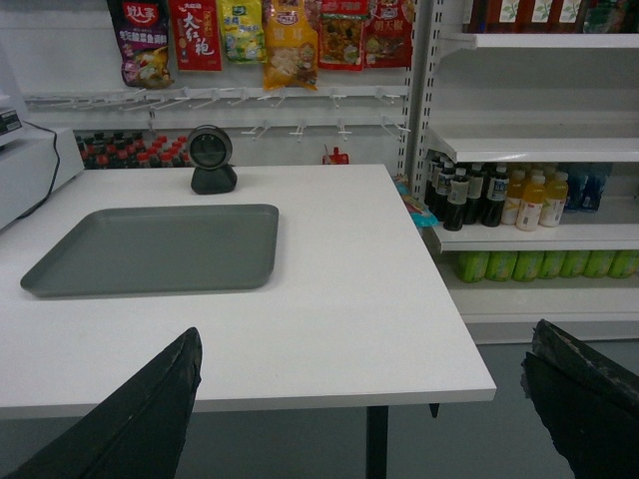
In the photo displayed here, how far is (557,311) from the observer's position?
1374 millimetres

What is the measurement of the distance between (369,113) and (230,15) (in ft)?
1.770

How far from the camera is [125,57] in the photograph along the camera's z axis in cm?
125.7

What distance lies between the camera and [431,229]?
137.8cm

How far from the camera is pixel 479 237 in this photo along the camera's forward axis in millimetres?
1312

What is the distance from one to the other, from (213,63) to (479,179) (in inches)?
36.91

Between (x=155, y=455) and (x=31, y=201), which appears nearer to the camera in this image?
(x=155, y=455)

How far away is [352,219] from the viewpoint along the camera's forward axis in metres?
0.742

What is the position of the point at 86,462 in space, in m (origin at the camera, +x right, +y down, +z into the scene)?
(-0.037, 0.033, 0.061)

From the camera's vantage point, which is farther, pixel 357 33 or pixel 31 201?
pixel 357 33

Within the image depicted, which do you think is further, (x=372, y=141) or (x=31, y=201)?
(x=372, y=141)

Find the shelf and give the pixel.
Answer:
(539, 150)

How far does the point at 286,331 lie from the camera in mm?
481

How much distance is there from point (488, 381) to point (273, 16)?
1.198m

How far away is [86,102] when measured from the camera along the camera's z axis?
52.55 inches

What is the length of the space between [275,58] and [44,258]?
95.1 cm

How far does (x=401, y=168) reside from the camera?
1.523 meters

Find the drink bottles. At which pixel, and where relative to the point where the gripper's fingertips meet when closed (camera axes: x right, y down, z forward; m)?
(499, 200), offset (0.568, -0.178, 1.228)

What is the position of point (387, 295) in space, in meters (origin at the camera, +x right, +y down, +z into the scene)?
(0.083, 0.067, 0.542)
